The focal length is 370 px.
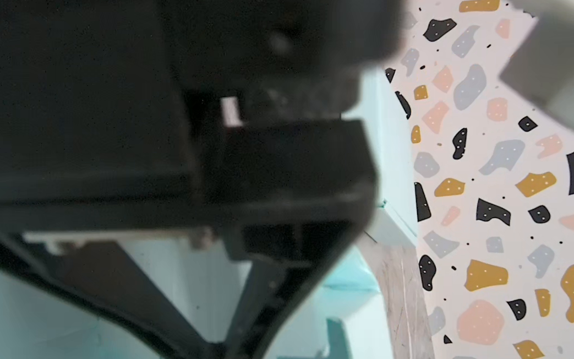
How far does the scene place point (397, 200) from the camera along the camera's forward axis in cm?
37.5

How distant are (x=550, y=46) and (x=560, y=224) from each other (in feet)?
1.814

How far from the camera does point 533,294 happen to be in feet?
1.788

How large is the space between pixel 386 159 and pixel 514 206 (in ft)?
0.939

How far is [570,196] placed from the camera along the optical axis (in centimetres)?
53.2

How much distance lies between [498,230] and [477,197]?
4.9 cm

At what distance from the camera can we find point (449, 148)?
59.9 cm

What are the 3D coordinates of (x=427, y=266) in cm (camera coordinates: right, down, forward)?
(20.6, 12.4, 60.5)

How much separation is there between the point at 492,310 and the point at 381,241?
25.2cm

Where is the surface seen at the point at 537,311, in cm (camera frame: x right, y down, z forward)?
(31.9, 16.1, 54.1)

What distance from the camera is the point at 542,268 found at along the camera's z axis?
542 mm

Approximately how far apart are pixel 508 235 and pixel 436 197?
0.326ft

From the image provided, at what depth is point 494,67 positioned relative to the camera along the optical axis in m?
0.576

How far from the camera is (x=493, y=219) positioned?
0.569 meters

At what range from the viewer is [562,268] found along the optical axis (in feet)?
1.746

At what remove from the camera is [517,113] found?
1.840ft

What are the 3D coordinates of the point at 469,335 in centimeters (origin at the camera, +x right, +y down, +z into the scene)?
(25.2, 20.8, 57.5)

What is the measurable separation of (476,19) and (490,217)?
0.269 m
